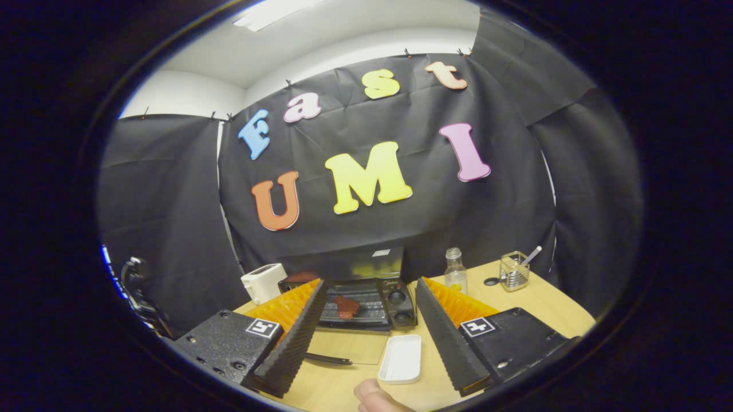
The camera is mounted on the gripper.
**Question:** What depth would a depth sensor at the camera report for the surface at column 303, row 123? Round it. Don't use digits.
**Answer:** eighty-seven centimetres

**Question:** Which sits closer to the camera, the surface at column 417, row 133 or the surface at column 261, row 245, in this frame?
**Answer:** the surface at column 417, row 133

**Question:** For this image, is the surface at column 220, row 136 less than 200 centimetres away from the camera?
**Answer:** yes

**Question:** Distance of the surface at column 375, row 137 from the lens? Round it. Don't use digits.
**Answer:** eighty-one centimetres

**Question:** Less than 40 centimetres between the lens and the surface at column 478, row 190?
**Answer:** no

